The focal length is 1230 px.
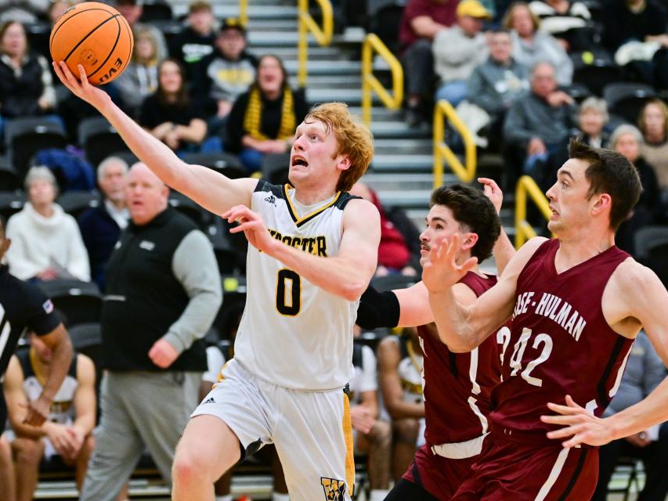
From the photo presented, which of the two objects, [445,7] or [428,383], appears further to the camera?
[445,7]

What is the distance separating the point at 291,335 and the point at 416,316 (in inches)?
22.7

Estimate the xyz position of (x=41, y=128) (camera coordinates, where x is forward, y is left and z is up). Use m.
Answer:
(11.36, 2.72, 1.13)

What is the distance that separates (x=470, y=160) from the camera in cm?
1200

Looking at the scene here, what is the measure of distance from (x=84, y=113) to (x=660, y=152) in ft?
19.0

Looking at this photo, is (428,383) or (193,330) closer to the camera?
(428,383)

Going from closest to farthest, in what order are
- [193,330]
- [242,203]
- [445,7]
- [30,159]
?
[242,203] < [193,330] < [30,159] < [445,7]

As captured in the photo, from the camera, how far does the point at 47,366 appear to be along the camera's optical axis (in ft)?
28.5

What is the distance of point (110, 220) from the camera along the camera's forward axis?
10400 mm

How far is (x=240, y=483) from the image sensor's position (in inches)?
376

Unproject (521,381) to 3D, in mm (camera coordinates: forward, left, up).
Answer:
(4892, -746, -523)

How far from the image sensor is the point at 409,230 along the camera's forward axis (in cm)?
1140

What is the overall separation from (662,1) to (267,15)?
5.52 metres

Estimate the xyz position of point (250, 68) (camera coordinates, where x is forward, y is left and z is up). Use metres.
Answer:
(13.17, 0.89, 1.96)

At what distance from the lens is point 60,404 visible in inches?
343

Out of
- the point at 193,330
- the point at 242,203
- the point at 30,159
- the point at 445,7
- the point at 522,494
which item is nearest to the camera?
the point at 522,494

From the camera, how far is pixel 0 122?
11.9 metres

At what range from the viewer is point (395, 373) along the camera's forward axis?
355 inches

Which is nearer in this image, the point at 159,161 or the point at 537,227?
the point at 159,161

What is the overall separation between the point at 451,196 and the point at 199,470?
165 centimetres

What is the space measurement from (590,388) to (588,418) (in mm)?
216

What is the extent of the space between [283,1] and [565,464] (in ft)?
40.1

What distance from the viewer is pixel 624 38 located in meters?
15.4
